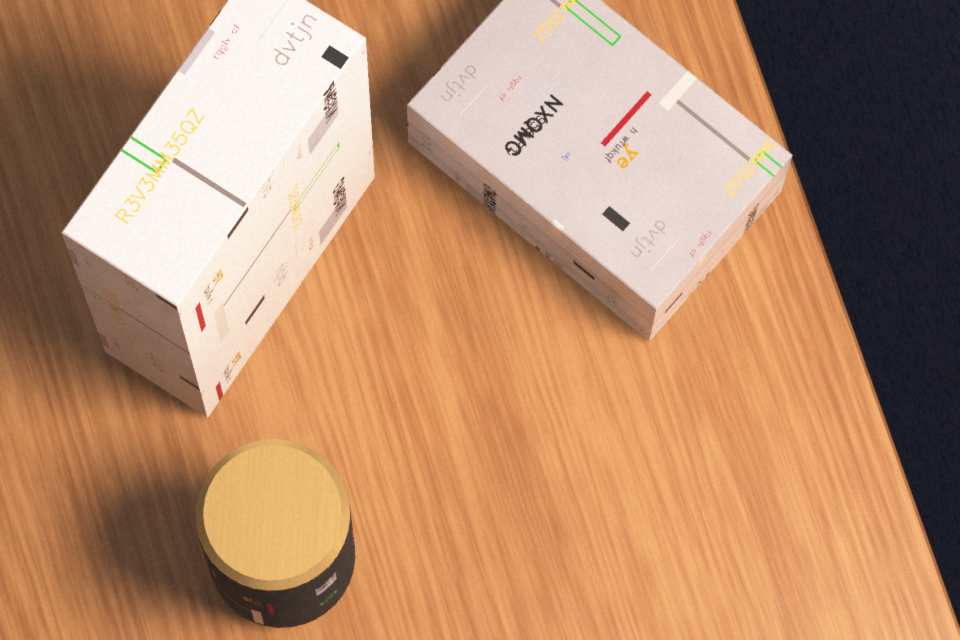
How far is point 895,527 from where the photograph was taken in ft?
5.94

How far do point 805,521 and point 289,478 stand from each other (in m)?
0.28

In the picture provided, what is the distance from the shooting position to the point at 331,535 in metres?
1.70

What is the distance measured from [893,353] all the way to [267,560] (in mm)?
928

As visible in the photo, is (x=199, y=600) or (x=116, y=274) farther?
(x=199, y=600)

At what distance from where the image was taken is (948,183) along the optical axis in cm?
220.4

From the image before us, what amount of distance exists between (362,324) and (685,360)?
168 millimetres

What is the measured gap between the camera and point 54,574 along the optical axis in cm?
180.1

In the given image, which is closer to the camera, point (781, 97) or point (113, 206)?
point (113, 206)

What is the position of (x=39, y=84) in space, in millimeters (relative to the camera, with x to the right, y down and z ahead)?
(-232, -124, 1869)

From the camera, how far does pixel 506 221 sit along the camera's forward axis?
6.058ft

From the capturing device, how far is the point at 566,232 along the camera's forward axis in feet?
5.85

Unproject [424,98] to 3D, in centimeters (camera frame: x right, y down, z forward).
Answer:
(-2.8, -11.2, 180.1)

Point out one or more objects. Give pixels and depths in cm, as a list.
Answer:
- box (598, 151): 179.4 cm

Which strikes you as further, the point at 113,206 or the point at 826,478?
the point at 826,478

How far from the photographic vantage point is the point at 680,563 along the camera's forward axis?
180.5cm

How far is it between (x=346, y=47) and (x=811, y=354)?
333 mm

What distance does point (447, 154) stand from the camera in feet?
5.98
